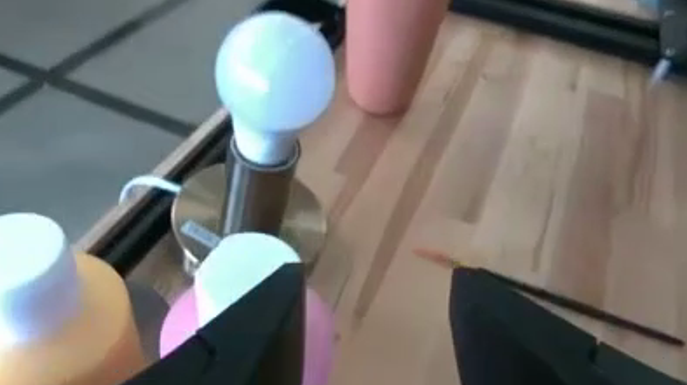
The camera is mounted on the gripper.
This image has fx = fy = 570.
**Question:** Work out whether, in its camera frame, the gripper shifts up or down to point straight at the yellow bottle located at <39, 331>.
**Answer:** down

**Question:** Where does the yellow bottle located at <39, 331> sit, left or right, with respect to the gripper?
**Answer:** left

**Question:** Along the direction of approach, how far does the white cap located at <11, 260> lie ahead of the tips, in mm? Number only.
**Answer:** 28

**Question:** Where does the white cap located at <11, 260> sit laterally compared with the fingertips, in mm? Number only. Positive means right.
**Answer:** -89

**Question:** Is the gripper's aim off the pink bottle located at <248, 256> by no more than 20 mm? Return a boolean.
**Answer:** False

